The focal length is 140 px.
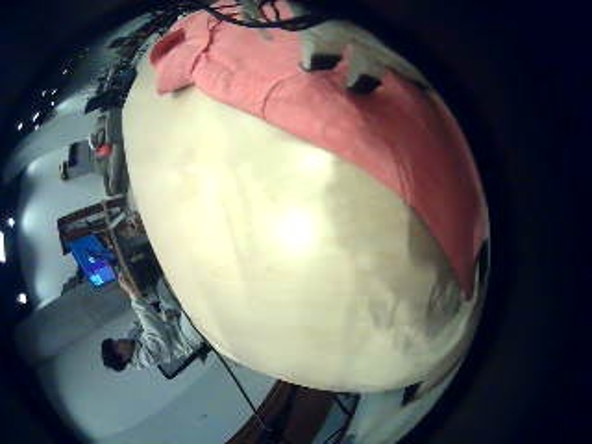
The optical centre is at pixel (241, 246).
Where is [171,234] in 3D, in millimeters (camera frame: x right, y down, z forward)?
(-106, -18, 194)

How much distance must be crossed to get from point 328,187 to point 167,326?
4.054ft

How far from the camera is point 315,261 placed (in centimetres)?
8.4

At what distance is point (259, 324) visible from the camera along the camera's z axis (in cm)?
14.7

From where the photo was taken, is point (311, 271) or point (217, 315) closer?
point (311, 271)

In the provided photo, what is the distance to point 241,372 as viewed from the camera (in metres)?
1.199

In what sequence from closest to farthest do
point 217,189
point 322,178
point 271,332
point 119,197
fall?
point 322,178, point 217,189, point 271,332, point 119,197

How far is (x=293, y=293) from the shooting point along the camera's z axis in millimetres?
104

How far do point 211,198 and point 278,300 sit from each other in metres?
0.109

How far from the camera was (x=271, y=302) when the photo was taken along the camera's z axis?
0.122 metres

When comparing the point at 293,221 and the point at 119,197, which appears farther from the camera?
the point at 119,197

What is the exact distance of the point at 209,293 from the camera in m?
0.188

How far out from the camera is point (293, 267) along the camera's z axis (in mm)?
95

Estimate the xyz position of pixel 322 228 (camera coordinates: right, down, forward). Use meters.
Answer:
(0.048, -0.010, 0.074)

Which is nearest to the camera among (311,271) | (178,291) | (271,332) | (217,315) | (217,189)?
(311,271)

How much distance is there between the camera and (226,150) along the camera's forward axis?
0.297 ft

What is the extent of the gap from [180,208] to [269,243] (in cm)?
11.6

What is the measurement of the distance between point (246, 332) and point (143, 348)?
108.7cm

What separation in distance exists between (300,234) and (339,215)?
2.6 centimetres

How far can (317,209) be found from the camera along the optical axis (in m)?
0.072

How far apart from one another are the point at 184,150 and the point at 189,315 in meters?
0.341

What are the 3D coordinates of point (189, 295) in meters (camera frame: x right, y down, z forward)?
(-0.098, 0.093, 0.244)

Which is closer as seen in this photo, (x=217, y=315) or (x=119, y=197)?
(x=217, y=315)
